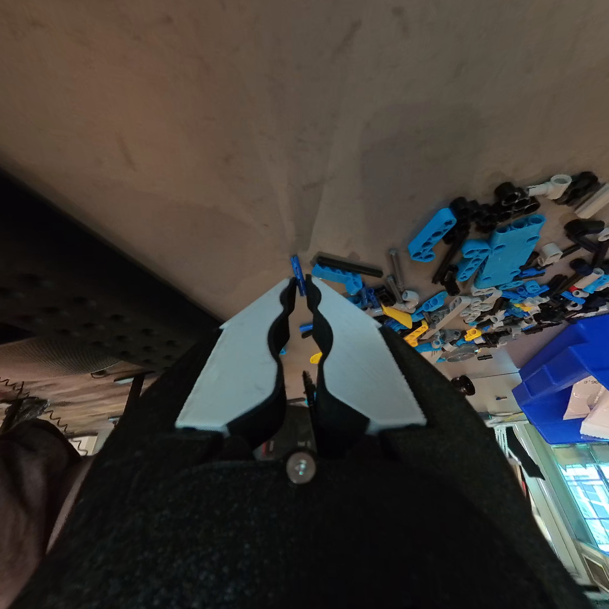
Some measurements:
* **the surface at (143, 599) z distance from camera:** 37 mm
* **the surface at (308, 42) camera depth:** 77 mm
* **depth of the surface at (277, 332):** 98 mm
* **the surface at (63, 349) depth estimate:** 236 mm
* **est. distance the surface at (143, 599) to the surface at (593, 522):** 7130 mm
* **the surface at (277, 332) distance from the surface at (63, 349):** 256 mm
* **the surface at (593, 522) depth value:** 4124 mm
* **distance camera to the surface at (307, 147):** 102 mm
